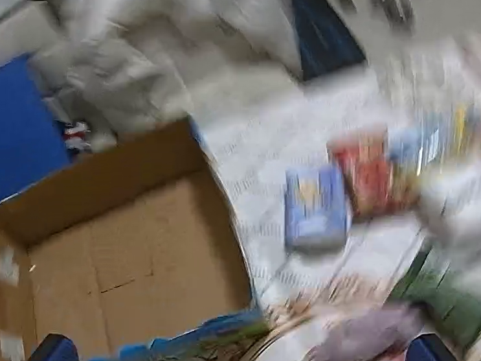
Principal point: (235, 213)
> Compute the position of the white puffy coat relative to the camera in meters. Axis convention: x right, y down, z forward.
[-0.156, -0.486, 0.882]
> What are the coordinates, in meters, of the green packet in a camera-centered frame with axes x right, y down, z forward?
[0.214, 0.082, 0.365]
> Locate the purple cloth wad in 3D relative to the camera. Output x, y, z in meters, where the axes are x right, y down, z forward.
[0.131, 0.113, 0.375]
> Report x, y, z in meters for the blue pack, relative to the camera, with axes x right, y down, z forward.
[0.089, -0.009, 0.464]
